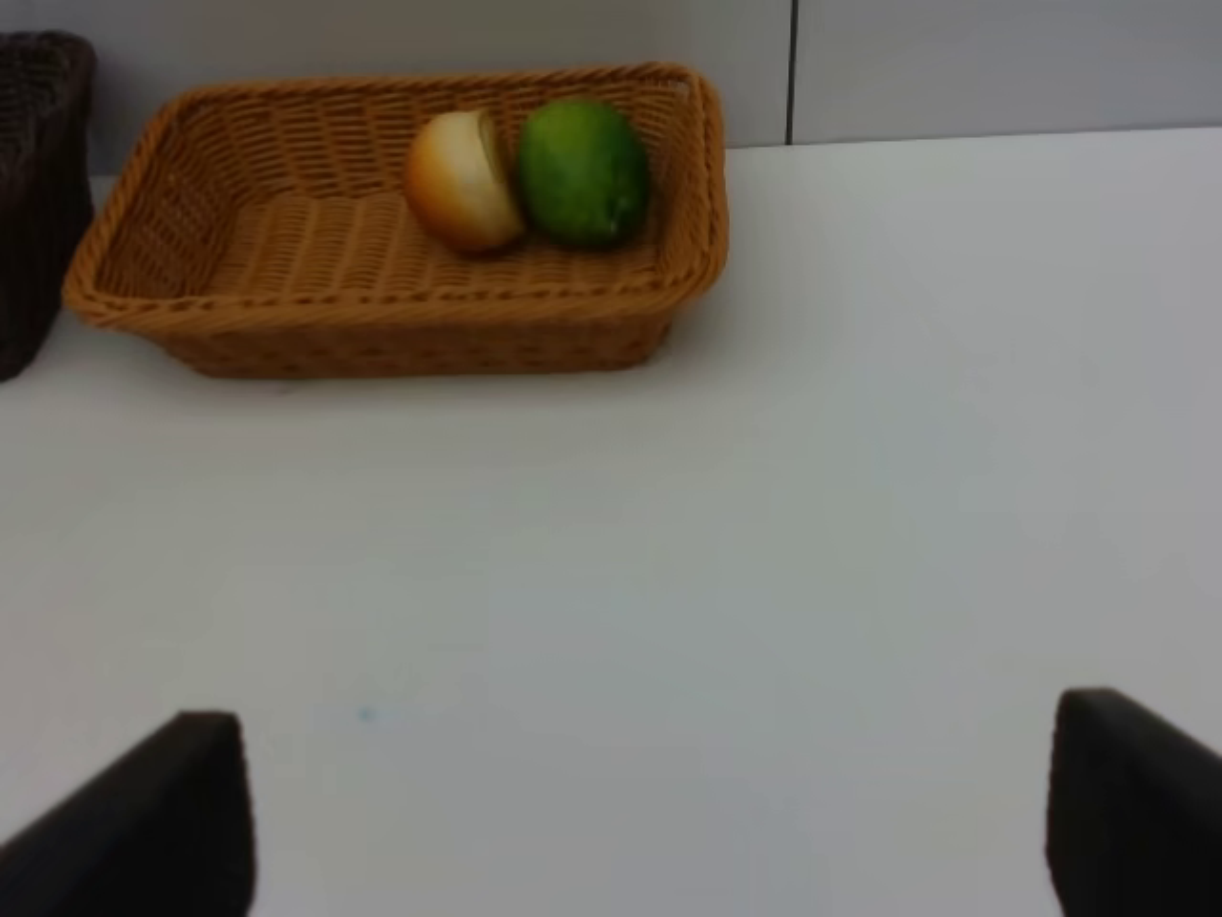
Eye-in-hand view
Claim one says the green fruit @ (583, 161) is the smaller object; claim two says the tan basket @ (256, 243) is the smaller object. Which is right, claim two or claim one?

claim one

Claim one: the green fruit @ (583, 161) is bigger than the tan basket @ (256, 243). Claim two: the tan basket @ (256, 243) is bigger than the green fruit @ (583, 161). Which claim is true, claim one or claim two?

claim two

